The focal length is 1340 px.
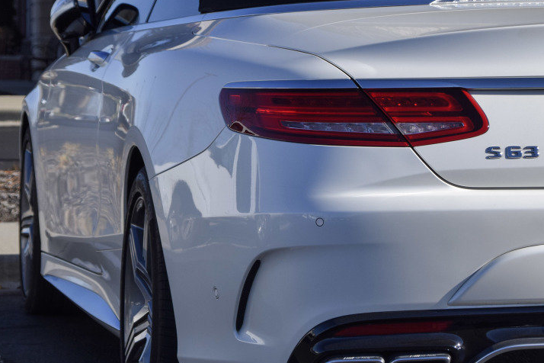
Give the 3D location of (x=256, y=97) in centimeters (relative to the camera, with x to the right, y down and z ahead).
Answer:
(-4, -20, 315)

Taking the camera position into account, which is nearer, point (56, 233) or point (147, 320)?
point (147, 320)

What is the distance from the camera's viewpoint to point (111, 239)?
14.4 feet

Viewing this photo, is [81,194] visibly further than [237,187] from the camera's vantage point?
Yes

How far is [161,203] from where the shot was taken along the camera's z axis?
3530 millimetres

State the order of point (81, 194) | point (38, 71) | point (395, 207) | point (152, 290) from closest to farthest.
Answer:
1. point (395, 207)
2. point (152, 290)
3. point (81, 194)
4. point (38, 71)

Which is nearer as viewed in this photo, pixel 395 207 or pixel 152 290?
pixel 395 207

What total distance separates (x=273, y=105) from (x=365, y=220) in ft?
1.18

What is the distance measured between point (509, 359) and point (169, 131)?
1103 millimetres

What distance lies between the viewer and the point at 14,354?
532 cm

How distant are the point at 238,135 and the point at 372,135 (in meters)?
0.34

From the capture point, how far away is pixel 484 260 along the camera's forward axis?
2981 mm

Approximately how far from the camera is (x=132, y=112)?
3943 millimetres

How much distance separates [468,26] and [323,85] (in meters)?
0.39

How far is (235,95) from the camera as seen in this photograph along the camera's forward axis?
3204mm

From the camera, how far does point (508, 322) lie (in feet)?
9.88

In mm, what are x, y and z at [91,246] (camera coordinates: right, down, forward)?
(-638, 230, 4774)

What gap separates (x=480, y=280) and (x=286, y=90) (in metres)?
0.62

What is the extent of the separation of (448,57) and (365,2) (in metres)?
0.57

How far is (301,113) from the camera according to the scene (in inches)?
121

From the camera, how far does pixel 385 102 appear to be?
119 inches

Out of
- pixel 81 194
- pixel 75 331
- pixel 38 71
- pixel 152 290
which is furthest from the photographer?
pixel 38 71

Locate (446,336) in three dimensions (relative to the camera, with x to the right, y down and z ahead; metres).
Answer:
(0.39, 0.35, 3.02)
